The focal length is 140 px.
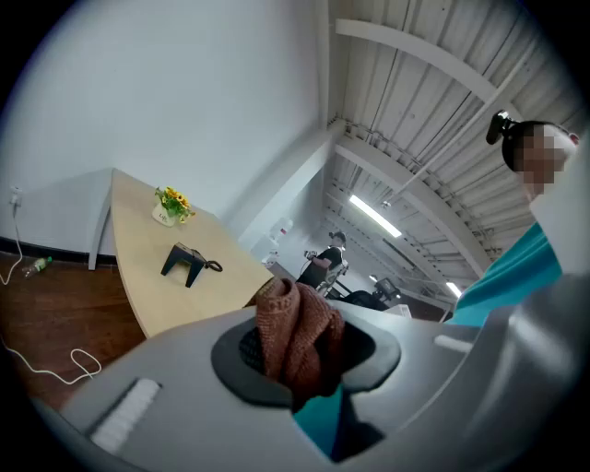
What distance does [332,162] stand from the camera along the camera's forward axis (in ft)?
9.665

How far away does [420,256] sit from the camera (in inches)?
129.06

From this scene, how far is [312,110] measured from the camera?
1.366 metres

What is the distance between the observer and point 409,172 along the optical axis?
1.695 m

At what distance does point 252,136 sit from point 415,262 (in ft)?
15.634

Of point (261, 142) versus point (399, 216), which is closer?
point (261, 142)

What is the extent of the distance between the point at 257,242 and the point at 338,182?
2.646 meters

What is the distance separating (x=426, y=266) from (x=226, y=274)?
4.933 m

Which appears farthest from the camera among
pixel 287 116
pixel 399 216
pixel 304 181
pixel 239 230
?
pixel 399 216

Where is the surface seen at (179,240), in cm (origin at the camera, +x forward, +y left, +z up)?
(53.4, 55.4, -3.2)

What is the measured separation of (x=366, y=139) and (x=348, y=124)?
0.357 metres

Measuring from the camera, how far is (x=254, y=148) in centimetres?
121.6

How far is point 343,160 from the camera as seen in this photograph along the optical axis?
2673mm

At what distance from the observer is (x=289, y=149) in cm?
163.3

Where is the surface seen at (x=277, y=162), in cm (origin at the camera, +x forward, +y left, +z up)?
(165.0, 25.7, 89.9)

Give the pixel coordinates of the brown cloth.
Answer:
(291, 321)

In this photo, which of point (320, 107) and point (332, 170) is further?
point (332, 170)

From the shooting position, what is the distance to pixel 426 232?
8.002ft
